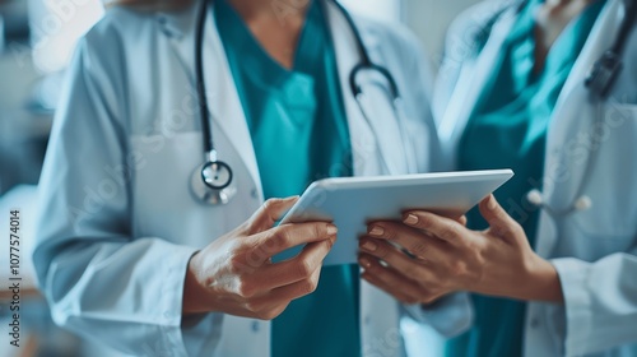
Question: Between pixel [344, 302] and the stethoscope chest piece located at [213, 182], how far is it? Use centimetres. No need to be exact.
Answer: 22 cm

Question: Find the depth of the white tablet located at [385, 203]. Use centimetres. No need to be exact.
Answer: 90 cm

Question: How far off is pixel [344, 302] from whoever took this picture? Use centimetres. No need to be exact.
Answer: 110 cm

